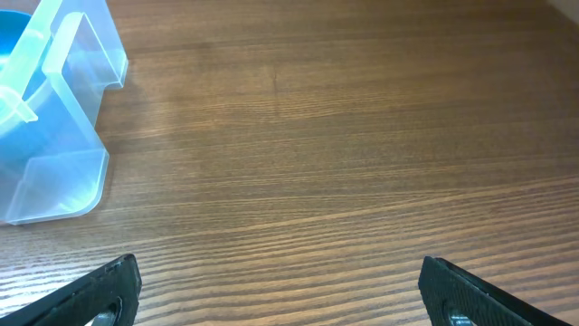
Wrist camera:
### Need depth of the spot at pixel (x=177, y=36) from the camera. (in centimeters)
Approximately 42.2 cm.

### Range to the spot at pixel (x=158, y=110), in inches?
Depth: 13.4 in.

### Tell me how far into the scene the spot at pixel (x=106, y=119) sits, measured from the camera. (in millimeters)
It's roughly 333 mm from the lens.

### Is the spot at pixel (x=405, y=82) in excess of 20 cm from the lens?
Yes.

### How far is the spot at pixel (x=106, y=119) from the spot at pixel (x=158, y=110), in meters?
Somewhere around 0.059 m.

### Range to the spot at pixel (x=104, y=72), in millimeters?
335 mm.

